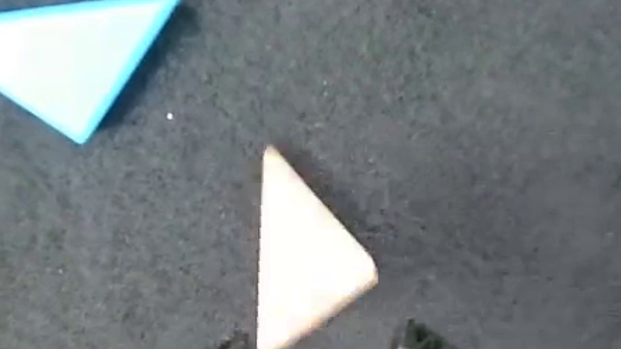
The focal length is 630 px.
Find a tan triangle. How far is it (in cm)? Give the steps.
Position in the image: (304, 258)
Edges: (258, 253), (371, 257)
Apparent size = √((371 - 258)² + (257 - 253)²) = 113 px
Physical size ≈ 2.5 cm
Depth = focal length · physical size / apparent size = 630 · 2.5 / 113 = 13.9 cm
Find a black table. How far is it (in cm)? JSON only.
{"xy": [563, 105], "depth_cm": 13.8}
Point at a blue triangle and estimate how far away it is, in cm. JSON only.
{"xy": [53, 50], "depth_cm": 12.1}
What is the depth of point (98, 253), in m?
0.144
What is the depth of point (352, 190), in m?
0.142
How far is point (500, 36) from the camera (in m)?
0.133
